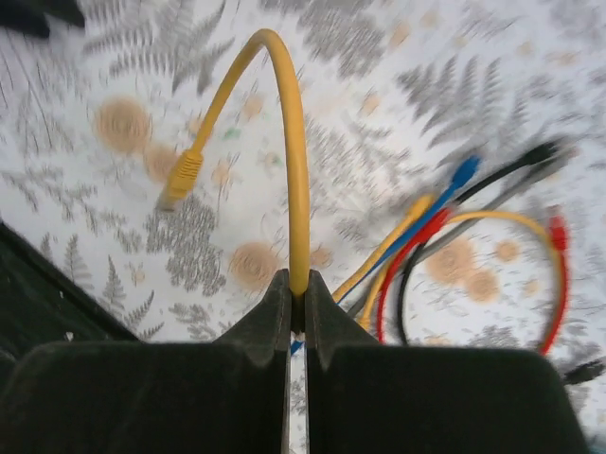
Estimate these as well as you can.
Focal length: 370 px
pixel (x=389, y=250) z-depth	0.307 m
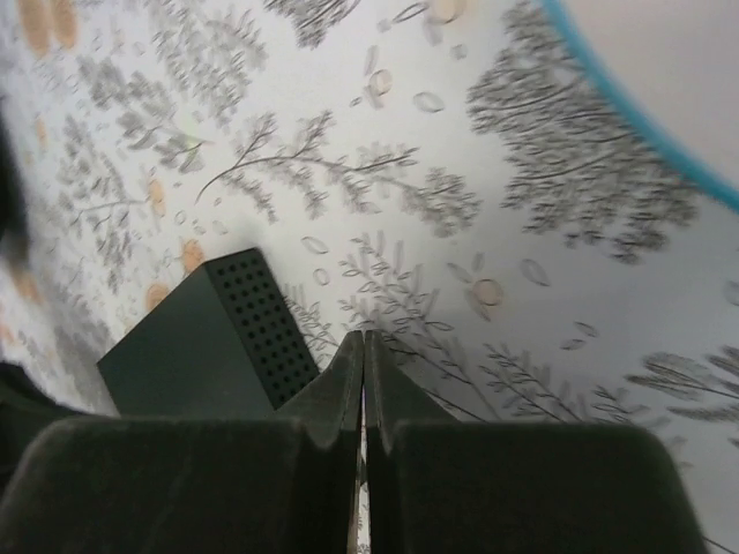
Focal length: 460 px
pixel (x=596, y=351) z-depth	0.108 m
